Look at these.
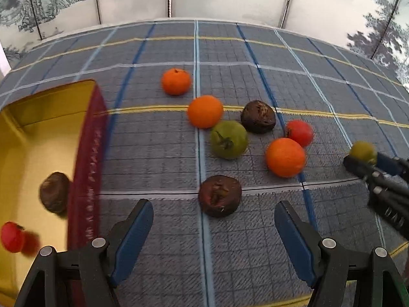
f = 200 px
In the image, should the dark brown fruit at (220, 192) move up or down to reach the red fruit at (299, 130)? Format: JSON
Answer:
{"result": "up"}
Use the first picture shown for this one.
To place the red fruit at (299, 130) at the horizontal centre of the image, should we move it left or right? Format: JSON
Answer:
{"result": "left"}
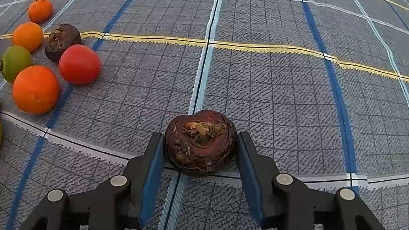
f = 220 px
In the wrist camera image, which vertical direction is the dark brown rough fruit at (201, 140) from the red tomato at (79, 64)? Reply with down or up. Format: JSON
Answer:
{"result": "down"}
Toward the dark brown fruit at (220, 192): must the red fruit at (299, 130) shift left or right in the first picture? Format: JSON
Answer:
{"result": "left"}
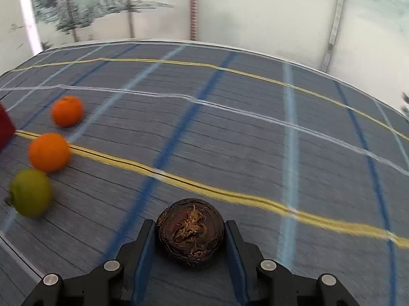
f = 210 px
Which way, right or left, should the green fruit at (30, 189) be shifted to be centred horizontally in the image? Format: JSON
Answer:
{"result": "right"}
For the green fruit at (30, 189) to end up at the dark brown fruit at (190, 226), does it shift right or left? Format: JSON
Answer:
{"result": "right"}
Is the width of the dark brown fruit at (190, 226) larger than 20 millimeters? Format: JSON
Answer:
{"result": true}
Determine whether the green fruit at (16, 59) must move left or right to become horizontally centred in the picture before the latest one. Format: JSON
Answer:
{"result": "right"}
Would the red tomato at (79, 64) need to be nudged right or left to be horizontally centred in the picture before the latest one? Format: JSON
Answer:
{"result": "right"}
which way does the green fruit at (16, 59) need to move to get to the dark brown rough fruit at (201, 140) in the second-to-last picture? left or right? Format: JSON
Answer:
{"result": "right"}
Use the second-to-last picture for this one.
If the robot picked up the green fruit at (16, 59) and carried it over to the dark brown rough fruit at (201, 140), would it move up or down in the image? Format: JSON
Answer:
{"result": "down"}
